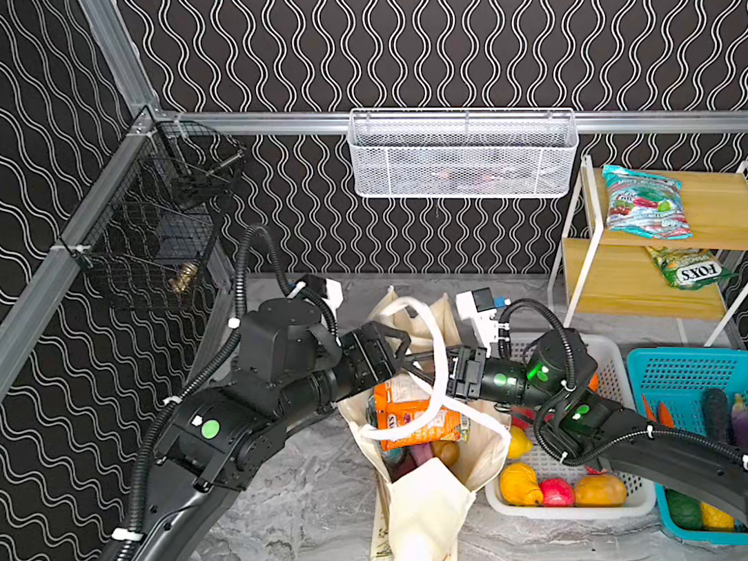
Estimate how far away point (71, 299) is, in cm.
75.5
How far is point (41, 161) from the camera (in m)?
0.698
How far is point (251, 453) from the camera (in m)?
0.435
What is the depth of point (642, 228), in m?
0.807
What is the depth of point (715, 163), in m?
1.036
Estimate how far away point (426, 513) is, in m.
0.758
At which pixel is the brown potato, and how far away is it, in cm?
(448, 450), 85.7 cm
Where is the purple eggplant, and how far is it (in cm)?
(740, 415), 95.7 cm
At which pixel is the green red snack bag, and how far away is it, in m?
(648, 205), 0.820 m
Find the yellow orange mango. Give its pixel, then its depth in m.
(591, 490), 0.843 m
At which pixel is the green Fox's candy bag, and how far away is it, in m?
(689, 268), 0.978 m
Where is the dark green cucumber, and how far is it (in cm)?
(715, 399), 97.6 cm
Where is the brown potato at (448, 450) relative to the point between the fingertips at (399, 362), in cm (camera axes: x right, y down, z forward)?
6.4, 15.9, 19.7
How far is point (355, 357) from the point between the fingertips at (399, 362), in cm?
10.8
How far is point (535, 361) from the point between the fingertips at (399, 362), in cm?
17.9
